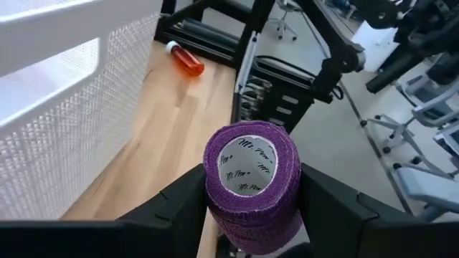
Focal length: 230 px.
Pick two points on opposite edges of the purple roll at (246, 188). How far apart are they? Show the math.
Real size: about 3.4 cm
Edge pixels: (207, 192), (298, 183)
Size in the image = sqrt((298 - 207)^2 + (192 - 183)^2) = 91 px
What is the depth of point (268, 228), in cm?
8.4
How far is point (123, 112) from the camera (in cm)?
25.8
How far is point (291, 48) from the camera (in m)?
3.135
